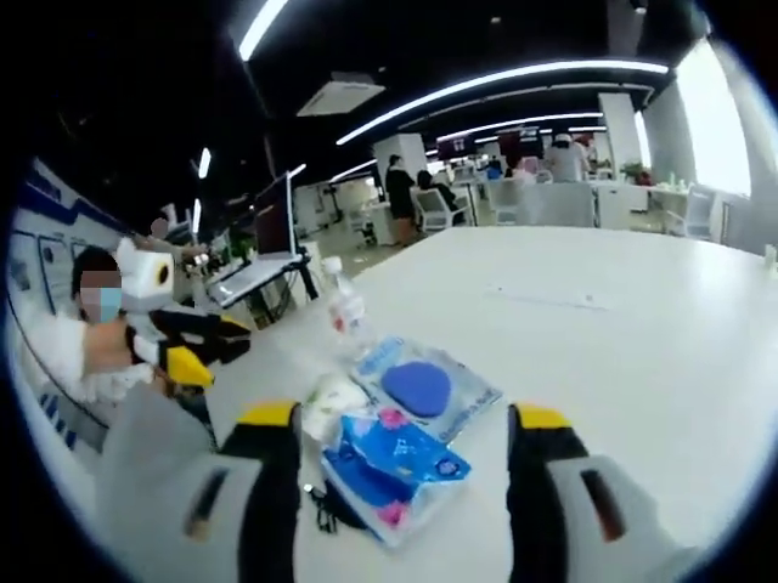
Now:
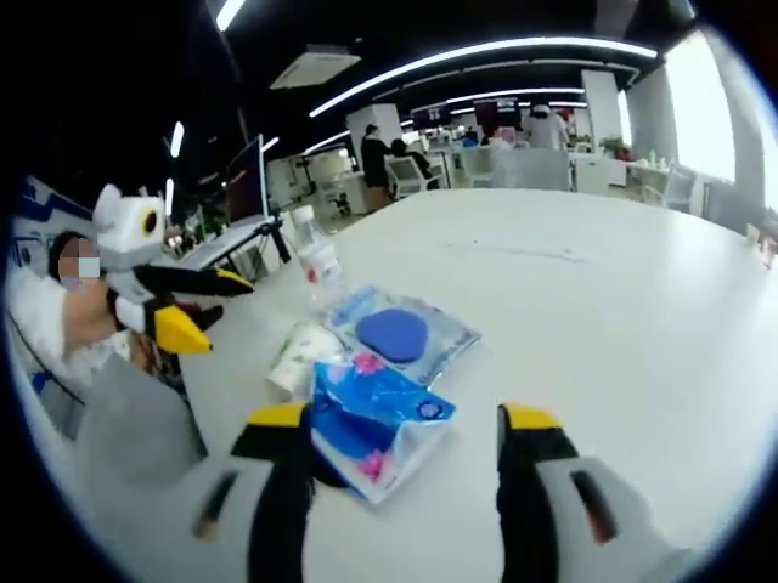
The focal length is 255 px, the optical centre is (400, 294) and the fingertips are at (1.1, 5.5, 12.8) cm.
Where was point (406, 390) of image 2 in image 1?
[427, 446]
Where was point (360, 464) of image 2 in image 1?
[380, 512]
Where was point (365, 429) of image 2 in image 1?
[386, 482]
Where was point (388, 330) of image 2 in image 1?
[413, 383]
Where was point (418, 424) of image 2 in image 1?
[436, 484]
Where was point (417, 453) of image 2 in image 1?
[434, 506]
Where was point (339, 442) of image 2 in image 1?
[361, 490]
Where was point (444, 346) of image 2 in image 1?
[466, 404]
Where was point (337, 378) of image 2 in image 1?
[362, 431]
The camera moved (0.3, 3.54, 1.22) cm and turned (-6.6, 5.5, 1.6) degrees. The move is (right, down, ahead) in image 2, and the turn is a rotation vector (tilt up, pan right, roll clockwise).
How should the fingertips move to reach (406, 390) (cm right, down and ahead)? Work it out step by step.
Same point in image 1: (427, 446)
Lens distortion: too large to triangulate
Depth by eye ~ 21.4 cm
Right of the camera ~ 0.6 cm
Down from the camera ~ 8.5 cm
Offset = (right, down, depth) - fingertips = (0.6, 8.5, 21.4) - (1.1, 5.5, 12.8) = (-0.5, 3.0, 8.6) cm
Between the fingers? no
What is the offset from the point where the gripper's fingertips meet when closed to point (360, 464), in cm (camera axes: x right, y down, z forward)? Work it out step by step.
Same point in image 1: (380, 512)
Lens distortion: too large to triangulate
Depth by eye ~ 16.7 cm
Right of the camera ~ -3.2 cm
Down from the camera ~ 13.4 cm
Offset = (right, down, depth) - fingertips = (-3.2, 13.4, 16.7) - (1.1, 5.5, 12.8) = (-4.3, 7.9, 3.9) cm
Between the fingers? no
